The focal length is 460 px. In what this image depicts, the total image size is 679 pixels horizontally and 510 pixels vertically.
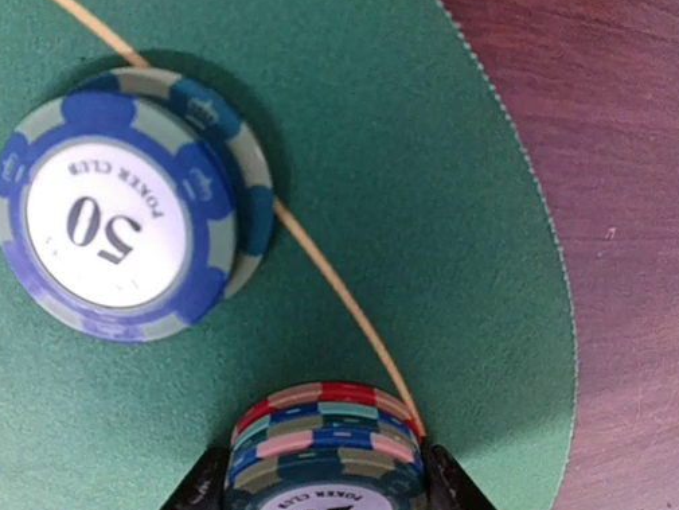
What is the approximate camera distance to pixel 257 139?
6.3 centimetres

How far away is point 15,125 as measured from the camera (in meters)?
0.057

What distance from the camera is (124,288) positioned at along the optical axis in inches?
2.48

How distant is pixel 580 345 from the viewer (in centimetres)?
9.0

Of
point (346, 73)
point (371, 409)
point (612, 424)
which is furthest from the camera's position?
point (612, 424)

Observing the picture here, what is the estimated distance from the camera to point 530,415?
0.311ft

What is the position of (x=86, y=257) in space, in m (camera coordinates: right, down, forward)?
(-0.037, 0.001, 0.060)

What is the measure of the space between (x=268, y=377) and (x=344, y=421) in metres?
0.016

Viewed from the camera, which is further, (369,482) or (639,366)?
(639,366)

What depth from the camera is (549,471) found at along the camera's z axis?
0.107m

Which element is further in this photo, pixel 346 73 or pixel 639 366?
pixel 639 366

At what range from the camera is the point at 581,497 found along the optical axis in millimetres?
123

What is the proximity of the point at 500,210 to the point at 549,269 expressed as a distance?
1.7cm

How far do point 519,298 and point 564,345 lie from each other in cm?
1.9

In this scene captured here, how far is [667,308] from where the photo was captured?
9.0 centimetres

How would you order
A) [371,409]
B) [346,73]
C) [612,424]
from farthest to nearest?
1. [612,424]
2. [371,409]
3. [346,73]

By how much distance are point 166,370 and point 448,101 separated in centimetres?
6.8

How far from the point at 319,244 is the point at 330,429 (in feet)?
0.105

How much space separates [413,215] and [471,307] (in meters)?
0.022

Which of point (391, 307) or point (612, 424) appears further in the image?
point (612, 424)

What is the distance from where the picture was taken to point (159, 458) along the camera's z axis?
9.1 centimetres

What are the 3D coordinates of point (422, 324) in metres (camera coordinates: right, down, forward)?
(0.015, 0.012, 0.080)

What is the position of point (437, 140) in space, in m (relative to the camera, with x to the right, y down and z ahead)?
(0.015, -0.017, 0.065)
